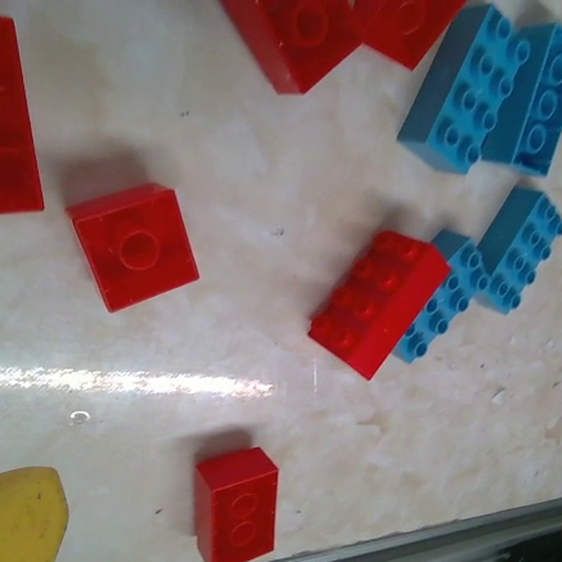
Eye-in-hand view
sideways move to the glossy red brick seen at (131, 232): left: 0.06 m
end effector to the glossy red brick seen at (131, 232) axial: 0.08 m
